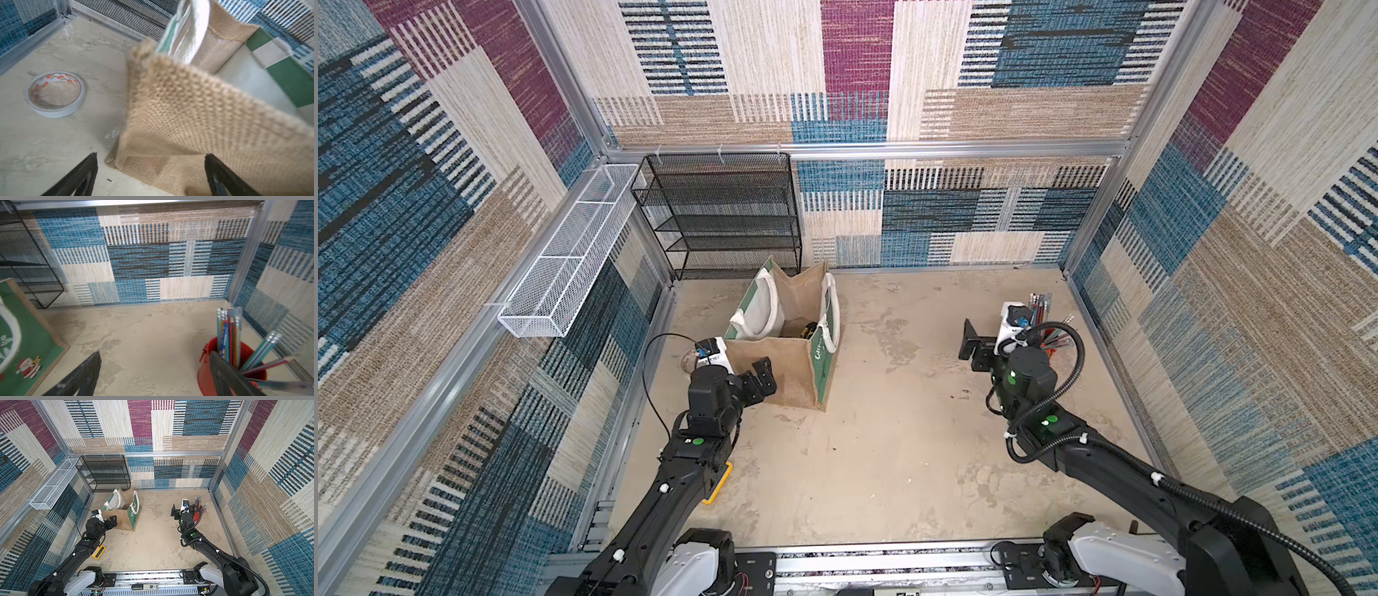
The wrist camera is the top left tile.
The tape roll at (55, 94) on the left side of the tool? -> Yes
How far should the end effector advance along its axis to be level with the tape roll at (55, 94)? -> Roughly 14.1 centimetres
